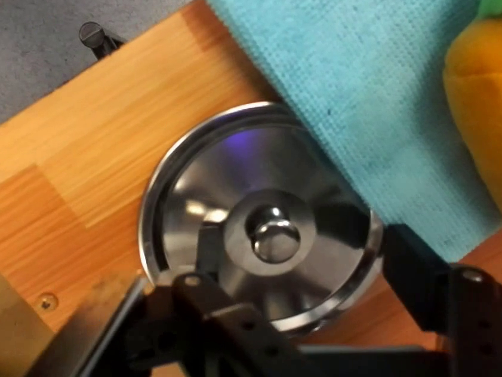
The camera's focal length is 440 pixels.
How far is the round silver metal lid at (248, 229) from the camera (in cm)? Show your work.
Actual span: about 9.4 cm
Edges: (177, 142), (323, 321)
Span in pixels = sqrt((323 - 177)^2 + (321 - 142)^2) = 231 px
Depth = focal length * actual span / span in pixels = 440 * 9.4 / 231 = 17.9 cm
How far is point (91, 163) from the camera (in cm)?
15.8
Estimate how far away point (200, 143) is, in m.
0.159
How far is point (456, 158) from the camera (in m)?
0.162
